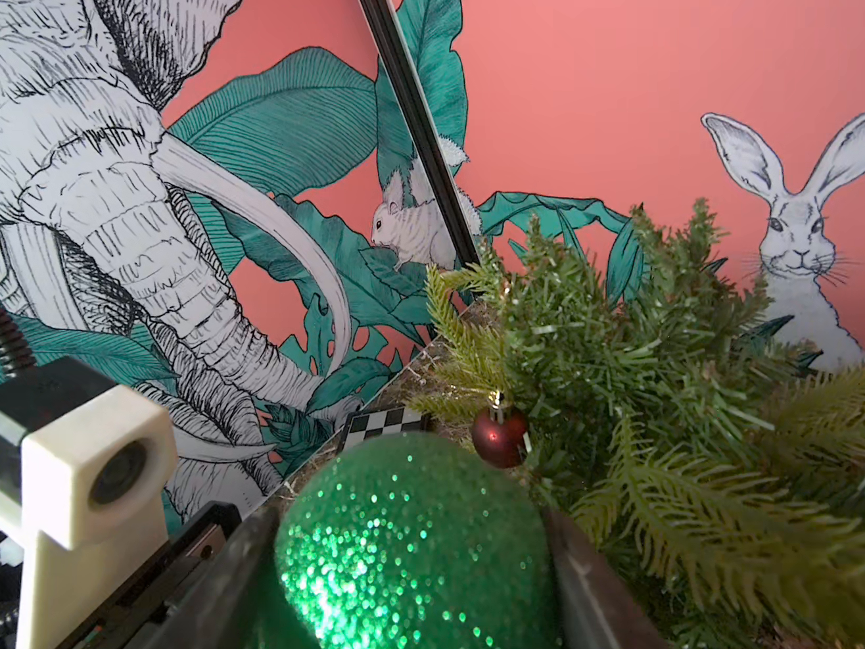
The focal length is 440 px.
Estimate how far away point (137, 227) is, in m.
0.585
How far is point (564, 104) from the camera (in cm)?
58.5
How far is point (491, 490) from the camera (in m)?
0.078
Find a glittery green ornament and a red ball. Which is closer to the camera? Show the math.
Glittery green ornament: pixel (416, 577), depth ~ 6.6 cm
Red ball: pixel (495, 437), depth ~ 19.8 cm
Comparison: 6.6 < 19.8
Answer: glittery green ornament
